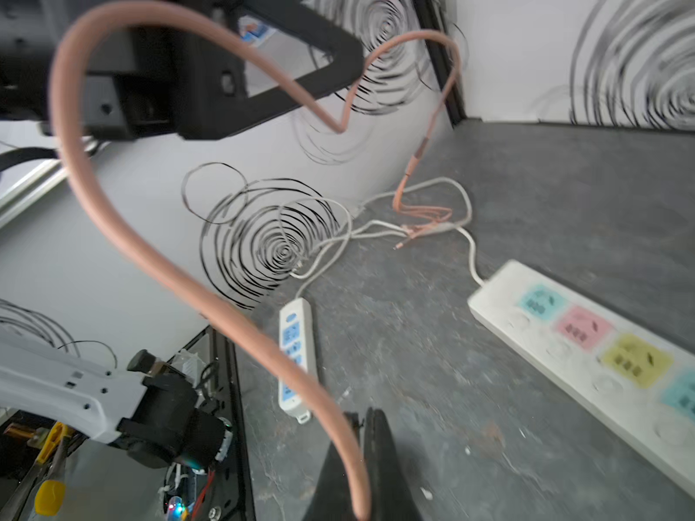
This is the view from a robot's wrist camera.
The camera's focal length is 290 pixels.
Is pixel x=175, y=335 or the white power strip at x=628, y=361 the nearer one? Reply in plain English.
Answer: Should be the white power strip at x=628, y=361.
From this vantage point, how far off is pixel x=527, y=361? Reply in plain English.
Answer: Estimated at 291 mm.
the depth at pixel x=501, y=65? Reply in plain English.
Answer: Depth: 582 mm.
